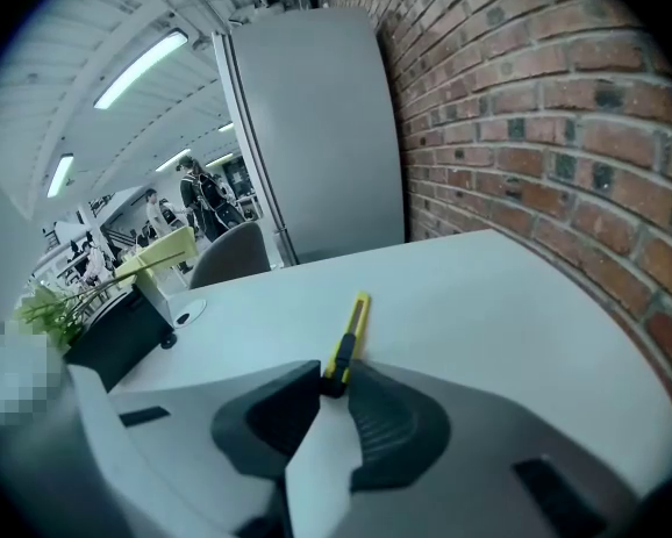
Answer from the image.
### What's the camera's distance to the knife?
13.4 cm

